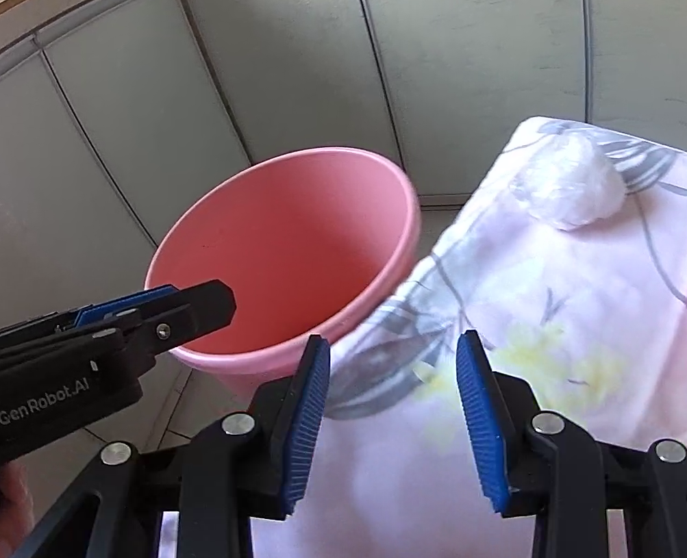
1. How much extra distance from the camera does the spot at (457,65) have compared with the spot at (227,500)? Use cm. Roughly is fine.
61 cm
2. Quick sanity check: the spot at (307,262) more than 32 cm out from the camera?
Yes
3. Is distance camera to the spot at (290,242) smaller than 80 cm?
Yes
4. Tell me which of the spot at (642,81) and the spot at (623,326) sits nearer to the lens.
The spot at (623,326)
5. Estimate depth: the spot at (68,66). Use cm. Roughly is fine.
50 cm
